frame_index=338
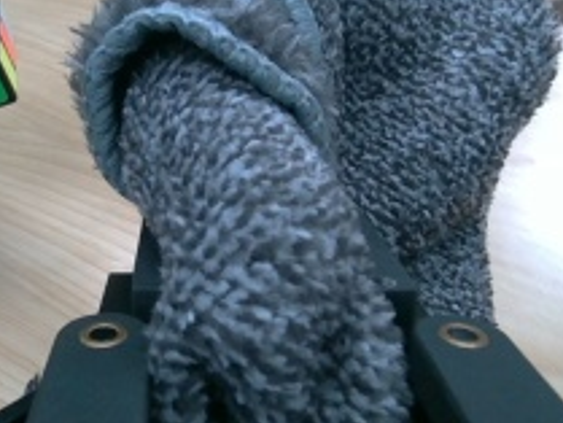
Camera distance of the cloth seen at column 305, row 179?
Somewhere near 0.071 m.
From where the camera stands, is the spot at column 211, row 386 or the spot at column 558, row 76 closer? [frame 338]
Should be the spot at column 211, row 386.
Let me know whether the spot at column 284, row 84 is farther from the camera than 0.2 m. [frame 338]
no
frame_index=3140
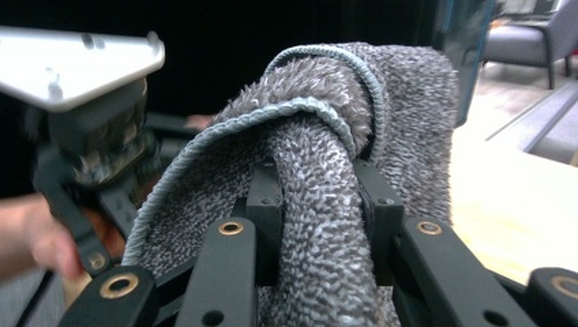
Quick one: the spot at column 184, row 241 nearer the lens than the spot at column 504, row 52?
yes
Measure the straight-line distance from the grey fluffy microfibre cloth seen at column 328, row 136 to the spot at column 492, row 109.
Around 2.567 m.
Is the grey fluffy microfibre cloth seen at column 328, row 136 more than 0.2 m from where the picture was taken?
no
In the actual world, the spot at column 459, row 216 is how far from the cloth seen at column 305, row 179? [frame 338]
Somewhere around 0.048 m.
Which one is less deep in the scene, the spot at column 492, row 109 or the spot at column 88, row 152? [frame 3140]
Going with the spot at column 88, row 152.
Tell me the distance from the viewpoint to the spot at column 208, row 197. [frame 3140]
0.103 m.
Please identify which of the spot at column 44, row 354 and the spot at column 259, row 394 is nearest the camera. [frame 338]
Looks like the spot at column 259, row 394.
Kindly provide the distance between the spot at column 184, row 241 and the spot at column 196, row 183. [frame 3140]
About 0.021 m apart.
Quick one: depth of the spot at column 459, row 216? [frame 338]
0.110 m, roughly.
